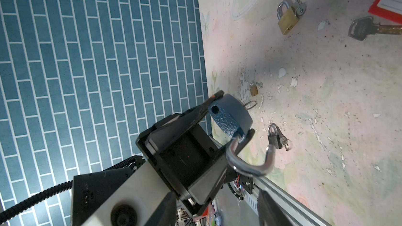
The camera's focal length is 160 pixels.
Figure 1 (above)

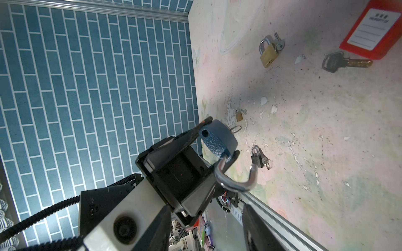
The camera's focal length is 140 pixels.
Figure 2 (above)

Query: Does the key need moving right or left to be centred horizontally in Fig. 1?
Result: left
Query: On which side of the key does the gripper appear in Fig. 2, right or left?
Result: left
